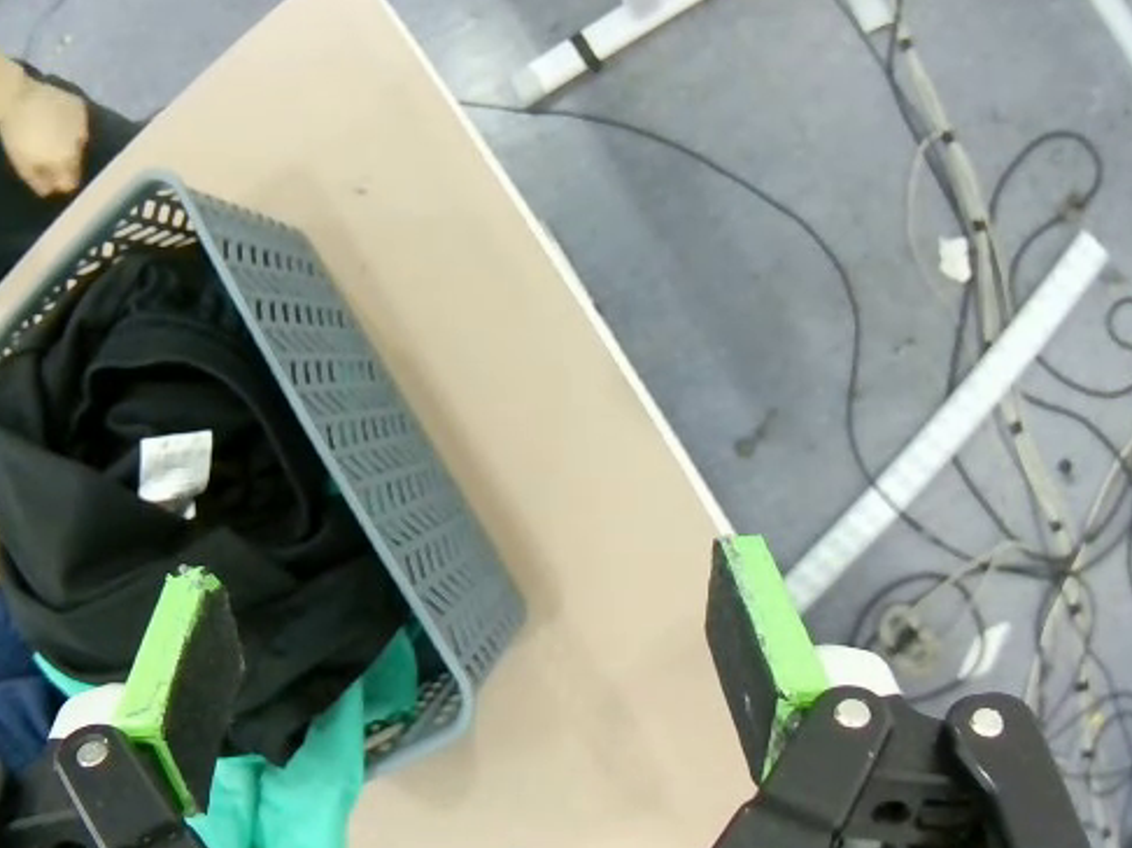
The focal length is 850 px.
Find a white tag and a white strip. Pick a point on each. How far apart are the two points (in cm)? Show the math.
White tag: at (171, 460), depth: about 36.4 cm
White strip: at (979, 394), depth: about 113.4 cm
Difference in the image plane: about 88.3 cm
Depth difference = 113.4 - 36.4 = 77.0 cm
Total distance = sqrt(difference in the image plane^2 + depth difference^2) = sqrt(88.3^2 + 77.0^2) = 117.2 cm
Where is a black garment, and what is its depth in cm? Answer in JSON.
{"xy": [145, 355], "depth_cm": 35.8}
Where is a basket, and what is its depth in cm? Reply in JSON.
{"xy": [352, 411], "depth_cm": 40.0}
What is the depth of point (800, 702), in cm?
9.6
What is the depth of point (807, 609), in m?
1.239
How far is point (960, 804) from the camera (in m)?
0.081
